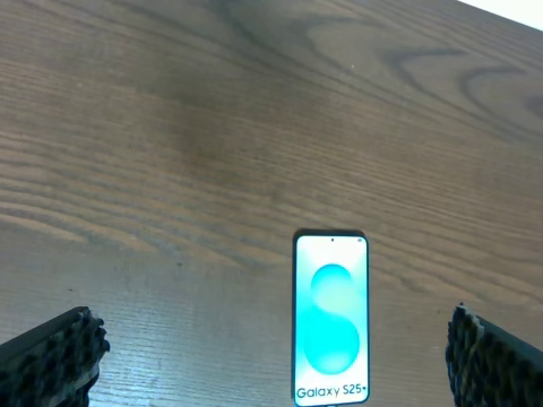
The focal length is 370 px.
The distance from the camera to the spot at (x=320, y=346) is 34 cm.
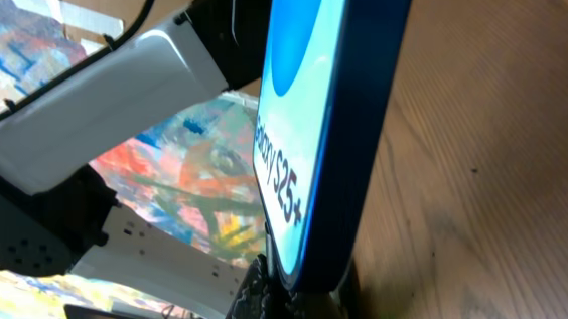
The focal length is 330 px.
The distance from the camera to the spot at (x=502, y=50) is 35 cm.
